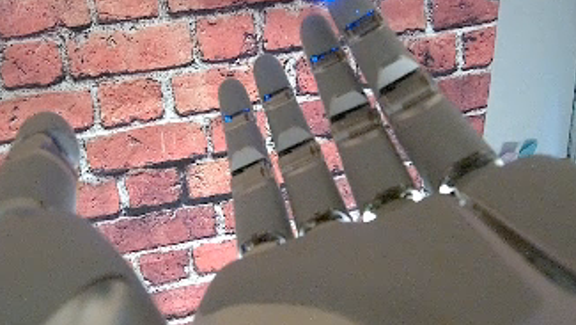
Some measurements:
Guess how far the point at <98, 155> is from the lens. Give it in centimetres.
It's about 57.4 centimetres away.
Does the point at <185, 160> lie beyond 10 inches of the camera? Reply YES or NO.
YES
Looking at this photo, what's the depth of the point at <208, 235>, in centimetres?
Somewhere near 66.4 centimetres.
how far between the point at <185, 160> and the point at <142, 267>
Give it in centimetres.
It comes to 18.7 centimetres.
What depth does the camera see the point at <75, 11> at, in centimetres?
Roughly 51.3 centimetres.
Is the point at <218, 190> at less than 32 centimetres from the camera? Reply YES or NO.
NO
